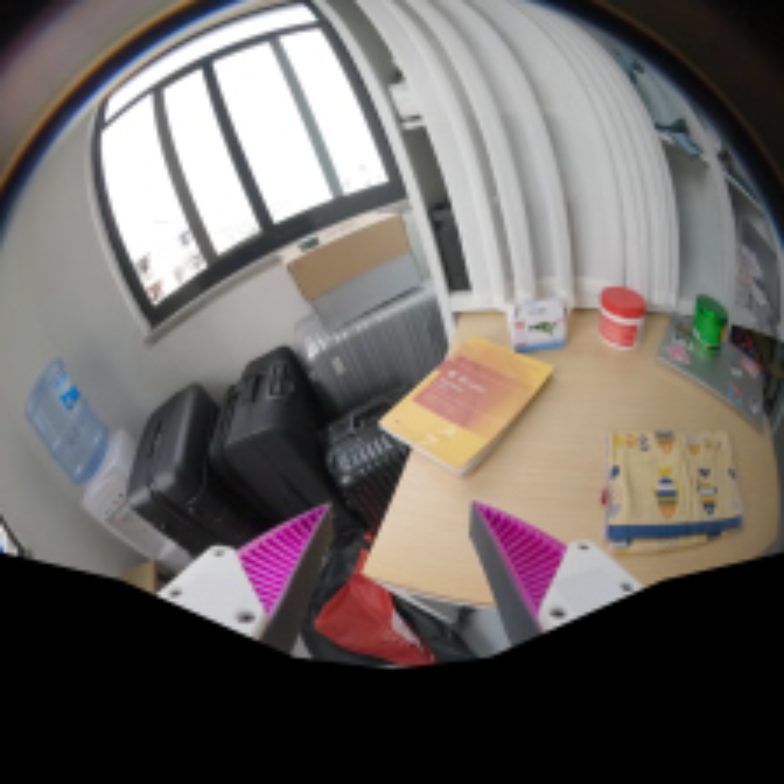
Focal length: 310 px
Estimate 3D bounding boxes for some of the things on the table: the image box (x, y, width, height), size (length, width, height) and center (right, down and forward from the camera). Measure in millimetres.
- yellow book: [382, 336, 171, 140], [232, 159, 29], [118, 11, 441] mm

